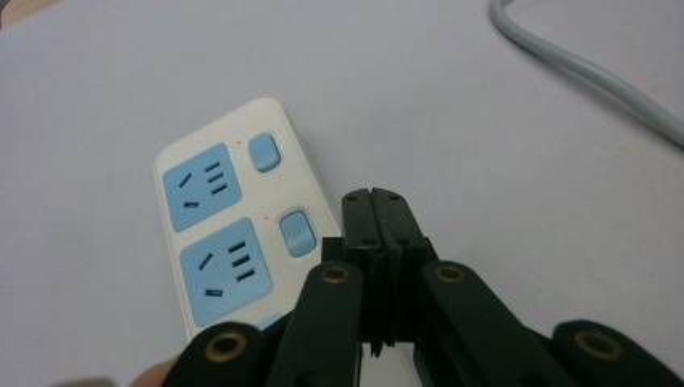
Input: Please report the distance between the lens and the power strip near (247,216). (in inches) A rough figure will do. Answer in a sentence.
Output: The power strip near (247,216) lies at roughly 6 inches from the camera.
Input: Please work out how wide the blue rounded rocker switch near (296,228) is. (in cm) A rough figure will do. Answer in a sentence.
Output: The breadth of the blue rounded rocker switch near (296,228) is about 1 centimeter.
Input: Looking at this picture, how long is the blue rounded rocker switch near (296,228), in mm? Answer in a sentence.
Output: At its longest, the blue rounded rocker switch near (296,228) measures roughly 17 millimeters.
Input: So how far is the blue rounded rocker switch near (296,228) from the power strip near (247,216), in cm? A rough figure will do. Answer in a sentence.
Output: The vector from the blue rounded rocker switch near (296,228) to the power strip near (247,216) has a length of 2 centimeters.
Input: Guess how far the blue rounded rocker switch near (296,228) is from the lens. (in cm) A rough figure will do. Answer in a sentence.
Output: The camera sees the blue rounded rocker switch near (296,228) at a depth of 14 centimeters.
